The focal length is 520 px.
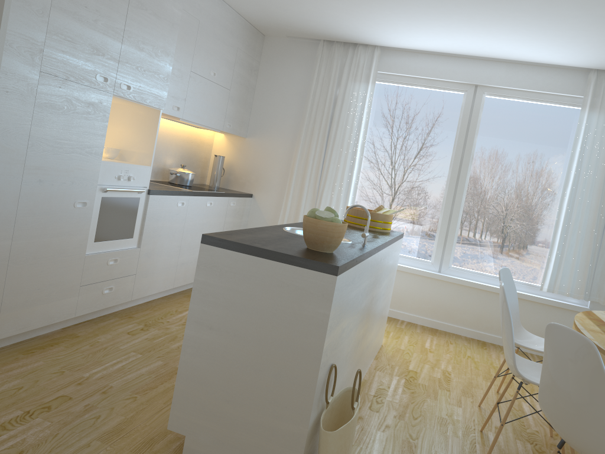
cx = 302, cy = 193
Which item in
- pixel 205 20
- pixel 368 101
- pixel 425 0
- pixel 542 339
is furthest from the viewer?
pixel 368 101

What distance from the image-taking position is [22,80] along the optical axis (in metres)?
2.64

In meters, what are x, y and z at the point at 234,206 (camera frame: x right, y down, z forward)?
(-0.71, 0.12, 5.41)

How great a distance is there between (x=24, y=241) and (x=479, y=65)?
4.26 meters

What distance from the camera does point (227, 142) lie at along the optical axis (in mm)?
5922

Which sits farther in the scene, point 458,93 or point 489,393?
point 458,93

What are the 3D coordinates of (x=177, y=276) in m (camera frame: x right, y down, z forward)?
(-1.09, 0.72, 4.55)

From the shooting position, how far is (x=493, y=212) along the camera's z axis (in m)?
5.18

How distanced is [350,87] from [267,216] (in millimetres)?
1644

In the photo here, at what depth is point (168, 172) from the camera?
519cm

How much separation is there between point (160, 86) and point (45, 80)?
1.06m

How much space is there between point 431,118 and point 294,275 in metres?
3.72

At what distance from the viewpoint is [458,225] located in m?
5.25

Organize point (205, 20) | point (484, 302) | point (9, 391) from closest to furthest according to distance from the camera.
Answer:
1. point (9, 391)
2. point (205, 20)
3. point (484, 302)

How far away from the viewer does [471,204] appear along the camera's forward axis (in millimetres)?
5237

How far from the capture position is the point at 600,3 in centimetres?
337

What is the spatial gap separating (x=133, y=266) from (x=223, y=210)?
1424 millimetres

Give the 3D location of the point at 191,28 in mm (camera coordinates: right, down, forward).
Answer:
(-933, -1389, 4379)

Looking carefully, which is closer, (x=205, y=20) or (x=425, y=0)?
(x=425, y=0)

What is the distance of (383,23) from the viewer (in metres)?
4.61

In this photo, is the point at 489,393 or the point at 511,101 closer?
the point at 489,393

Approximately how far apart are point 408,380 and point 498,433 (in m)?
1.01

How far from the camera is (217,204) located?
502 cm
